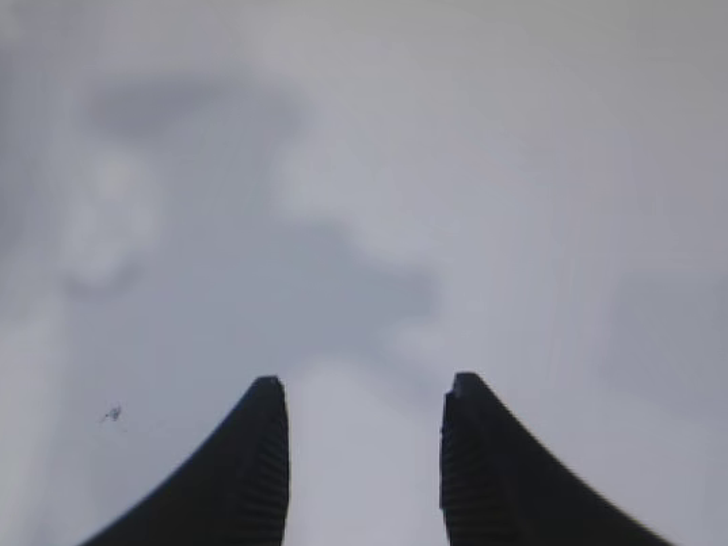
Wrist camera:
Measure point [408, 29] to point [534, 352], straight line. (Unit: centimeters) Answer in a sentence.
distance from point [408, 29] to point [534, 352] is roughly 17.0cm
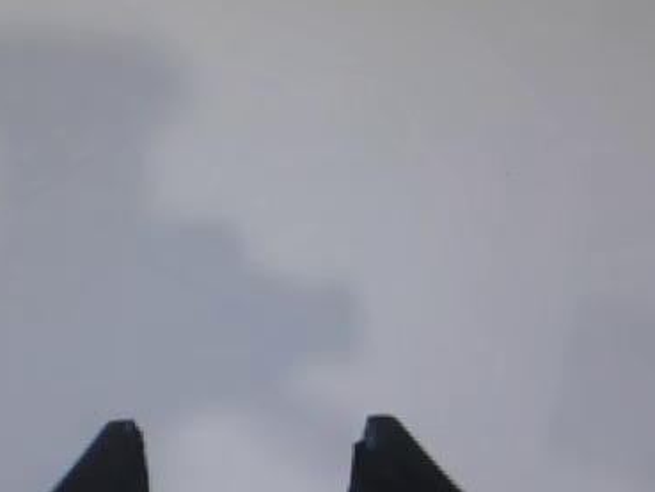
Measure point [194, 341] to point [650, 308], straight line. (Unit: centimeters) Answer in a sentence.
distance from point [194, 341] to point [650, 308] is roughly 16.1cm
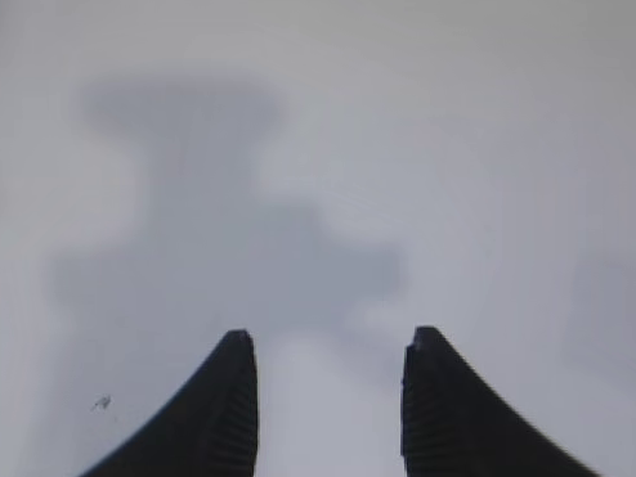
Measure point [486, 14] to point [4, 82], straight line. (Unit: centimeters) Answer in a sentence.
distance from point [486, 14] to point [4, 82] is roughly 25.6cm
